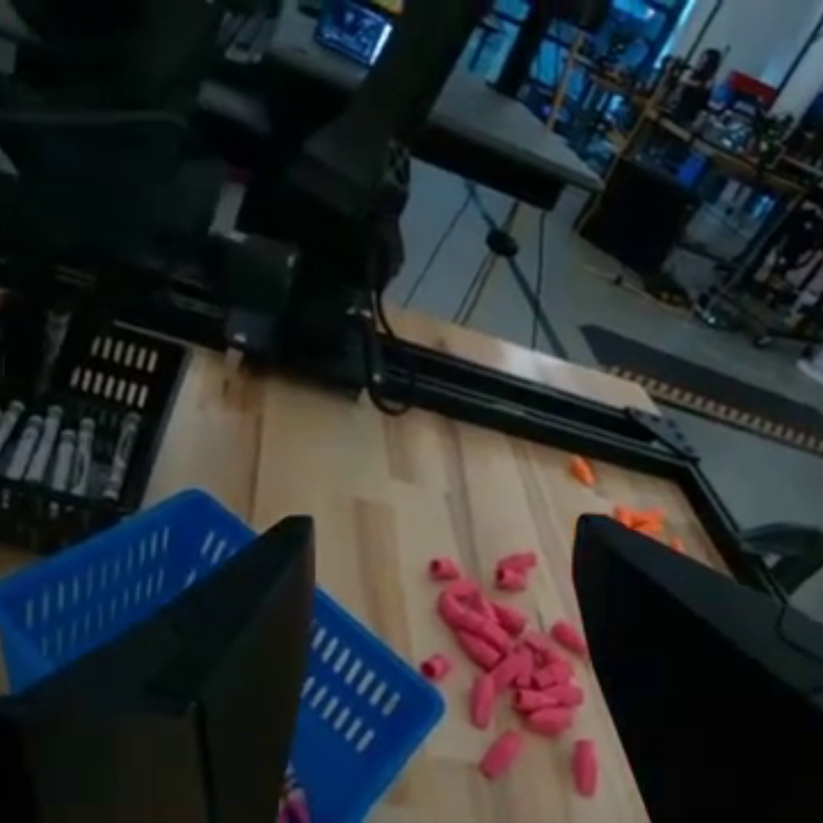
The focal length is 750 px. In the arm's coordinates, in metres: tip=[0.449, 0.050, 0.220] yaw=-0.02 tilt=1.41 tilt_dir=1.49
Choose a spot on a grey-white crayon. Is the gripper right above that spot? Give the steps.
Grey-white crayon: pixel (1, 433)
Going straight down, the gripper lands: below the picture
Gap right in the picture: about -0.149 m
Gap up in the picture: about 0.254 m
Picture right, in the arm's axes = (cos(yaw), sin(yaw)) = (cos(-0.02), sin(-0.02)) = (1.000, -0.020)
Picture up, in the arm's axes = (-sin(yaw), cos(yaw)) = (0.020, 1.000)
Move = gap right * picture right + gap up * picture up = -0.149 * (1.000, -0.020) + 0.254 * (0.020, 1.000) = (-0.144, 0.257) m
Target = tip + move = (0.449, 0.050) + (-0.144, 0.257) = (0.305, 0.307) m
Distance to move = sqrt((-0.144)^2 + 0.257^2) = 0.295 m
Lined up (within 0.02 m)? 0.295 >= 0.02, so no
